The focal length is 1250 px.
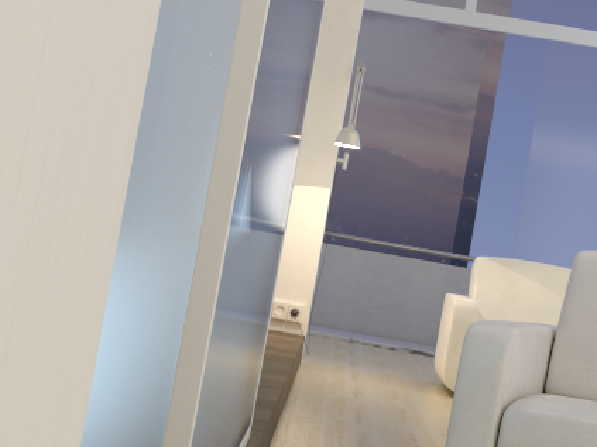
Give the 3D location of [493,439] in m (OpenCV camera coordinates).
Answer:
(0.53, 0.58, 3.42)

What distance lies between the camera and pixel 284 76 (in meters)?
2.29

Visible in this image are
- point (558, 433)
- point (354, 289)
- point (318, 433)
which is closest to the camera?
point (558, 433)

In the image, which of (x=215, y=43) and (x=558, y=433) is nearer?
(x=215, y=43)

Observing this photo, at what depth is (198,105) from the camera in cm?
170

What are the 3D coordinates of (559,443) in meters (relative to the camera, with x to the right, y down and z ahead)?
(0.69, 0.58, 3.33)

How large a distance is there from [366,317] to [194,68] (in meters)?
9.80

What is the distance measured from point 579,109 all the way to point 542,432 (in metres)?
7.30

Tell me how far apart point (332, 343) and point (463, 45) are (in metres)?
8.31

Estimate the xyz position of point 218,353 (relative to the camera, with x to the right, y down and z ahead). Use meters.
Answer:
(-0.12, 0.20, 1.90)

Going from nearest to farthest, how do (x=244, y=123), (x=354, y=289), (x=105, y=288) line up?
(x=105, y=288), (x=244, y=123), (x=354, y=289)

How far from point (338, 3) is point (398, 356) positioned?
10.3 ft

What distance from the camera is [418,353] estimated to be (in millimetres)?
10266

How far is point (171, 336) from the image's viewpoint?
1695mm

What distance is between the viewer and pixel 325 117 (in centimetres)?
776

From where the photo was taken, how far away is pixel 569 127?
406 inches

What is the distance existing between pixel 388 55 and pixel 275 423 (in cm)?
1218

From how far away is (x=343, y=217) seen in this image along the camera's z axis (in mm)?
16130

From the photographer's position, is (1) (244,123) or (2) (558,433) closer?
(1) (244,123)

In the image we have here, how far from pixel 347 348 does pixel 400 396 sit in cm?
282

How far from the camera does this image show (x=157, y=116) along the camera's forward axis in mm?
1705

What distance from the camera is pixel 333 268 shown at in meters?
11.4

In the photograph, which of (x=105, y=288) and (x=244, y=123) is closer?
(x=105, y=288)
